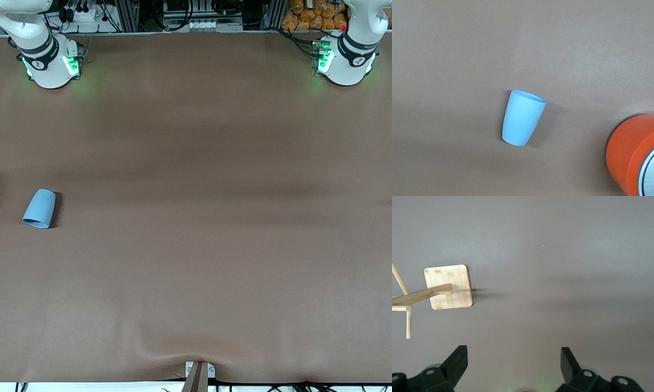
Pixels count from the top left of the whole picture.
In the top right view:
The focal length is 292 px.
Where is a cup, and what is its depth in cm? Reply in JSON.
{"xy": [523, 117], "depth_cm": 58.5}
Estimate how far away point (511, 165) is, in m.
0.670
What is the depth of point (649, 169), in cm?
46.0
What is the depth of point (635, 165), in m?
0.481
